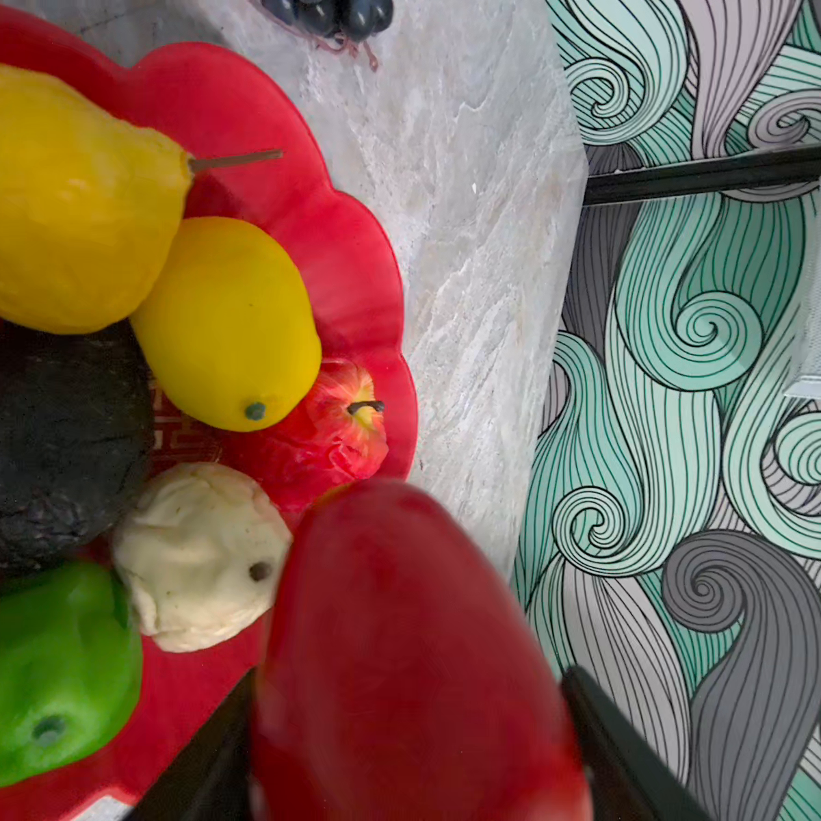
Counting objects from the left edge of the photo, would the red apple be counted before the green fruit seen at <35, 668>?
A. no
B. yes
A.
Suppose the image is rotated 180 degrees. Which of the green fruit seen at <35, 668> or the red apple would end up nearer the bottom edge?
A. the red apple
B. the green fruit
A.
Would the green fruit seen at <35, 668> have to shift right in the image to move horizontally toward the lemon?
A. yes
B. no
A.
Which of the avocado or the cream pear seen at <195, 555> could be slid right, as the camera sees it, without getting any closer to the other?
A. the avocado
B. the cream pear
B.
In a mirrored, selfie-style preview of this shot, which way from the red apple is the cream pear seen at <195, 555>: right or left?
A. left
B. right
B.
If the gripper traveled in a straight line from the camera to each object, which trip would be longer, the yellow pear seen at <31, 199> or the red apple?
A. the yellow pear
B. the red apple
B.
